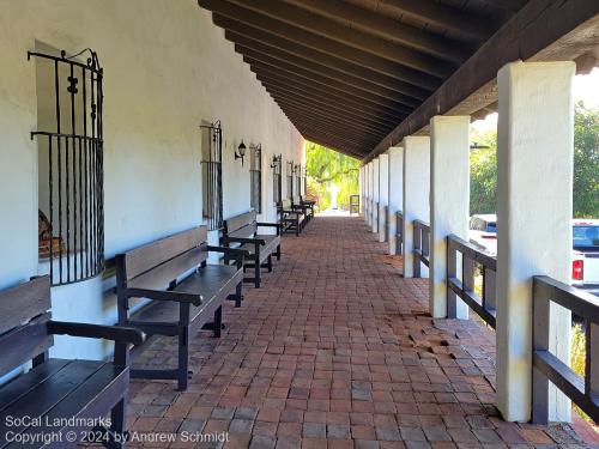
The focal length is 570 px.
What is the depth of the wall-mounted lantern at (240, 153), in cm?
828.5
